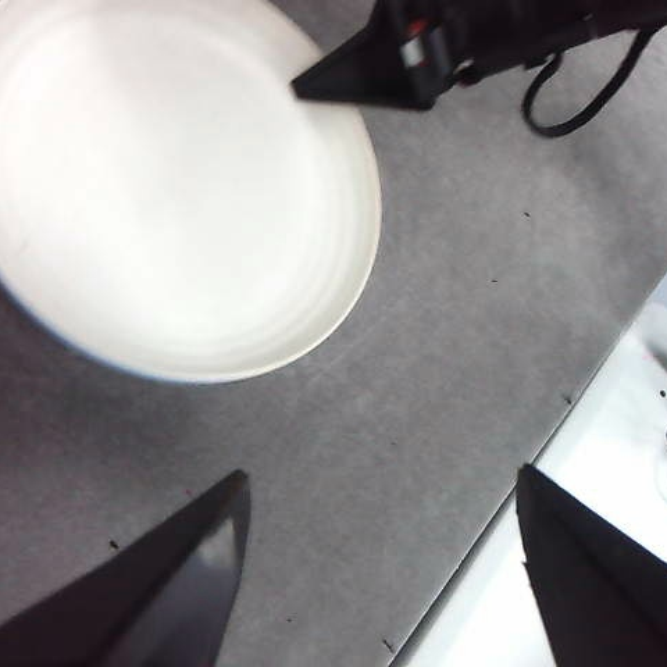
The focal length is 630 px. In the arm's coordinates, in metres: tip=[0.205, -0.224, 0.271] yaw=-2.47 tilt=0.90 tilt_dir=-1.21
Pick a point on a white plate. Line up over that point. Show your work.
White plate: pixel (178, 214)
Spot straight below the gripper: (219, 600)
Error right in the image ≈ -0.052 m
Error up in the image ≈ 0.178 m
Image right, in the arm's axes = (cos(yaw), sin(yaw)) = (cos(-2.47), sin(-2.47)) = (-0.783, -0.622)
Image up, in the arm's axes = (-sin(yaw), cos(yaw)) = (0.622, -0.783)
Move = error right · image right + error up · image up = -0.052 · (-0.783, -0.622) + 0.178 · (0.622, -0.783) = (0.151, -0.107) m
Goal = tip + move = (0.205, -0.224) + (0.151, -0.107) = (0.356, -0.331) m
Distance to move = √(0.151² + (-0.107)²) = 0.185 m
Already lined up (within 0.02 m)? 0.185 ≥ 0.02, so no
